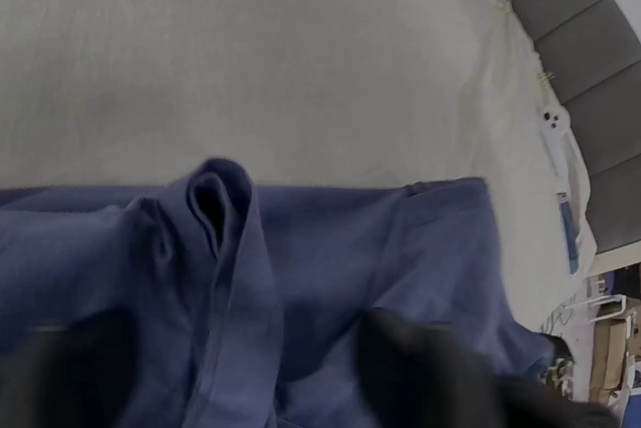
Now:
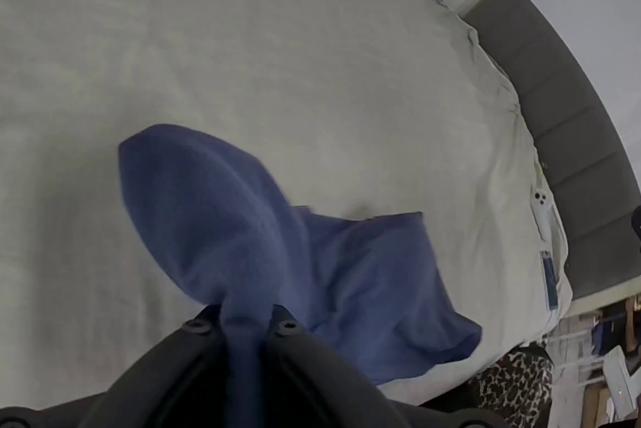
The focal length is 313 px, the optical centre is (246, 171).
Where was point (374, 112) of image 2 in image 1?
out of view
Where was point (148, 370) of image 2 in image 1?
on the gripper
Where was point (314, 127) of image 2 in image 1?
[71, 25]
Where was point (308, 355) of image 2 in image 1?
on the gripper
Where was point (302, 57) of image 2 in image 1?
out of view
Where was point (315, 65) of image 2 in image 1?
out of view
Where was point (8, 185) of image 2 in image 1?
out of view
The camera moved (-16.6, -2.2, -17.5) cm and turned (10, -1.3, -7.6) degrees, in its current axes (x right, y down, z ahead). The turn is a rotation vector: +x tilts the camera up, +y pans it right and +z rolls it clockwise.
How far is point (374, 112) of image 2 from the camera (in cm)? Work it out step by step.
Match in image 1: out of view, so can't triangulate
Estimated depth ~ 40.9 cm
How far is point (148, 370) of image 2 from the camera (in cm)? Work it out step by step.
Match in image 1: it moves with the camera, so can't triangulate
Estimated depth ~ 6.8 cm
